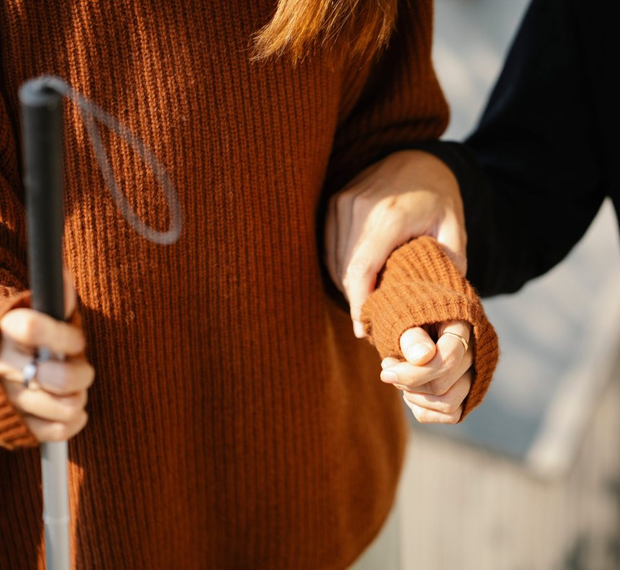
What's the distance between the spot at pixel [26, 59] and the black cane handle at [43, 192] (centimeters)? Roughly is fine. Tell me briefly. About 25 centimetres apart.
how far is it the white walking cane at [49, 246] to the spot at pixel [447, 388]
Give it in centimeters. Roughly is fine. Tell me briefly. 41 centimetres
Camera distance of the spot at pixel [447, 388] (centimeters)? Roughly is fine. Answer in a sentence. The camera is 112 centimetres from the spot at pixel [447, 388].
How far back from the lens is the white walking cane at [49, 246] (centimeters)? Roughly is fine. Tell me briefly. Estimated at 96 centimetres.
does the spot at pixel [41, 168] sit further than 50 centimetres away from the lens
Reply YES or NO. YES
From the camera, how far is the black cane handle (centimeters)? Roughly is fine. Tell me briefly. Estimated at 93 centimetres.
which one is more distant the spot at pixel [26, 59] or the spot at pixel [346, 230]
Answer in a sentence. The spot at pixel [346, 230] sits farther back.
